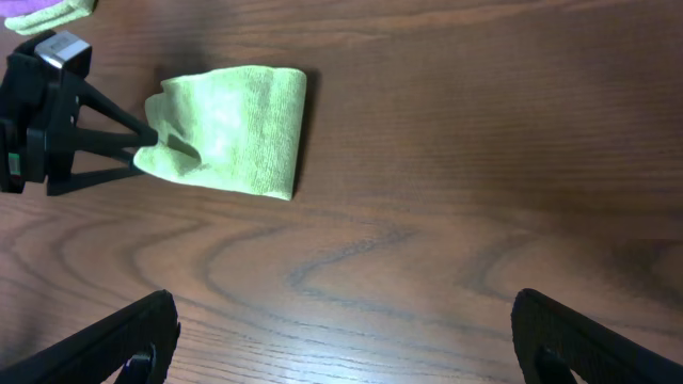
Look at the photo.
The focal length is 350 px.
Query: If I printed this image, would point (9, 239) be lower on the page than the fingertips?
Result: No
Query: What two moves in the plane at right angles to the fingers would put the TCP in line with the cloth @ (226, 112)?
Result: Left: 9.9 centimetres / up: 0.8 centimetres
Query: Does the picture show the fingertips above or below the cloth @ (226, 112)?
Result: Below
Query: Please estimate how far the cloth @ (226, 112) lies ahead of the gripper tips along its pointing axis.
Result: Approximately 23.0 centimetres
